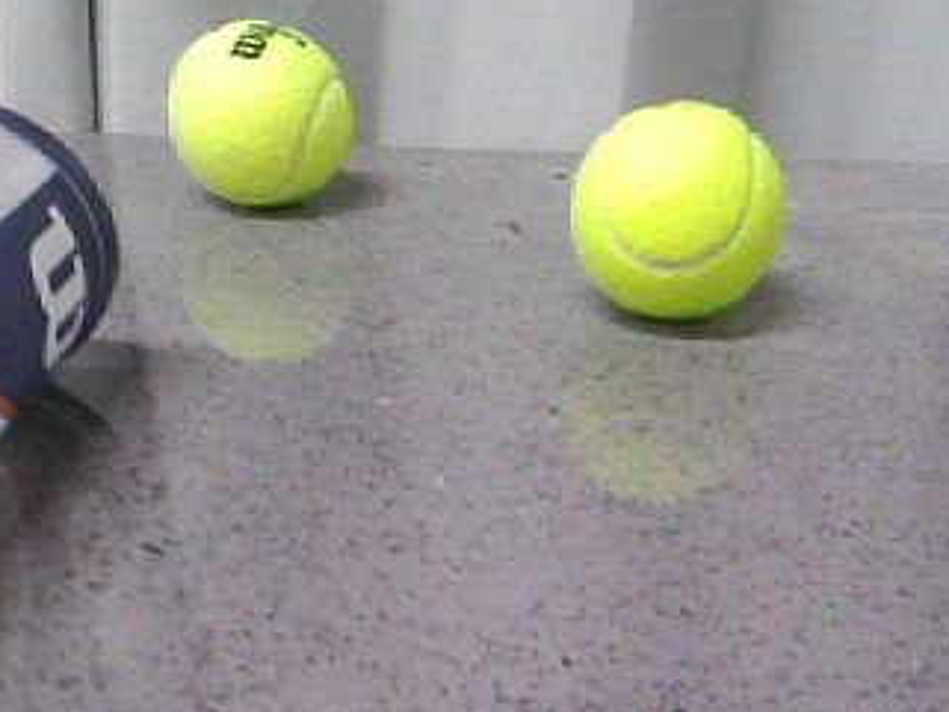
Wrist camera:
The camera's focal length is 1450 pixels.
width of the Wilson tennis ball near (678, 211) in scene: 6.4 cm
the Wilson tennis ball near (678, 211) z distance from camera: 42.9 cm
